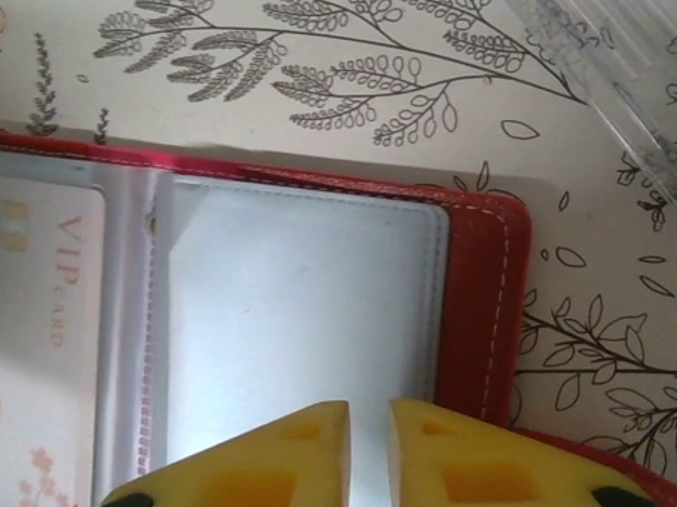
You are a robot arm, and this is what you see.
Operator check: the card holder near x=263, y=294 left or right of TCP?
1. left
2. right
1. left
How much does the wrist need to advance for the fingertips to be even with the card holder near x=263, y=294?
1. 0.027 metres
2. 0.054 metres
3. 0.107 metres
1. 0.027 metres
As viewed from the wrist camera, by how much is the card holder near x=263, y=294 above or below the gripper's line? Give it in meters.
up by 0.008 metres
